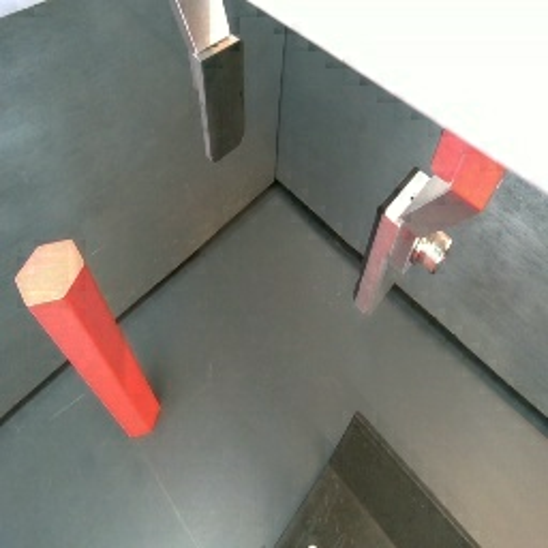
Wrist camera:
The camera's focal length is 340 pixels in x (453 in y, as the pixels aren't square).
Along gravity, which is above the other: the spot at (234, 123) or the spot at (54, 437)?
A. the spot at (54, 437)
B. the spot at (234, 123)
B
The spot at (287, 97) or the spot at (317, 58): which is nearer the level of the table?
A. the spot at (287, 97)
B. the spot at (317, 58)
A
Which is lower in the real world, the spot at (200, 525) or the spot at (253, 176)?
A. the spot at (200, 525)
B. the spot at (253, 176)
A
